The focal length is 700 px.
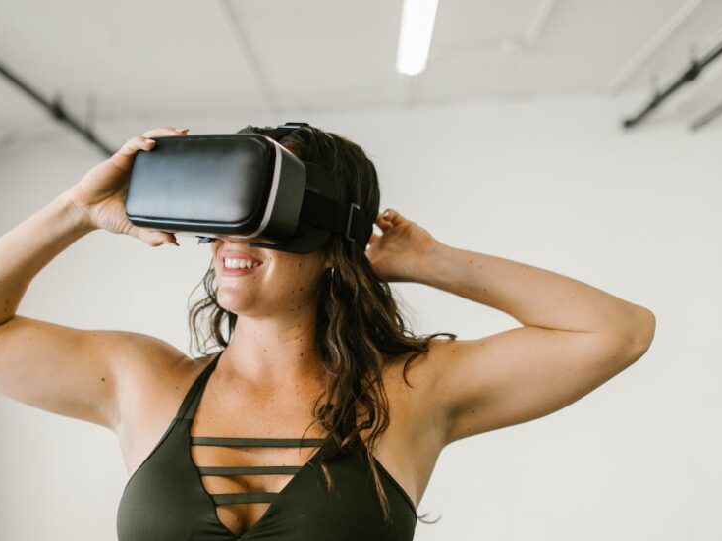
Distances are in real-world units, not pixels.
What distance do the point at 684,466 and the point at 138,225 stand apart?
446 centimetres

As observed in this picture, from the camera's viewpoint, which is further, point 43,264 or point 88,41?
point 88,41

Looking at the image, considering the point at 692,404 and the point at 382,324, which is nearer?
the point at 382,324

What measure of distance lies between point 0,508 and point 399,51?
12.4ft

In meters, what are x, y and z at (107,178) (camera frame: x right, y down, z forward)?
(-0.39, -0.14, 1.05)

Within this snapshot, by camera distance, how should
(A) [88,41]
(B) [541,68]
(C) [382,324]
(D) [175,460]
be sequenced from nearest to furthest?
(D) [175,460] < (C) [382,324] < (A) [88,41] < (B) [541,68]

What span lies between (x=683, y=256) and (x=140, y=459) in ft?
14.0

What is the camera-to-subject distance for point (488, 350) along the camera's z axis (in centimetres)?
120

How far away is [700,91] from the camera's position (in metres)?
4.38

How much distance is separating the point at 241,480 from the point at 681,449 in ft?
13.7

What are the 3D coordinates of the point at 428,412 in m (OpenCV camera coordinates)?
(0.11, 0.24, 1.18)

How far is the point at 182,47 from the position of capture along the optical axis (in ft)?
11.9

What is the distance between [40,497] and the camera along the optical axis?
440 cm

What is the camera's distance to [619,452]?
4528 millimetres

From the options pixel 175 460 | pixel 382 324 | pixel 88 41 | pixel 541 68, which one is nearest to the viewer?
pixel 175 460

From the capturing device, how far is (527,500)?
447 cm

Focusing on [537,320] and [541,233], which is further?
[541,233]

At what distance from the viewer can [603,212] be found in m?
4.66

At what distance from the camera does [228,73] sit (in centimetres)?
399

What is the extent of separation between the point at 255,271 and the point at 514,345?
440mm

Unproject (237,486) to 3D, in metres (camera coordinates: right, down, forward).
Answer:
(-0.19, 0.33, 1.05)

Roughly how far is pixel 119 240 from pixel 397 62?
7.06 feet

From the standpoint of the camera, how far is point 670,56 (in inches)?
165
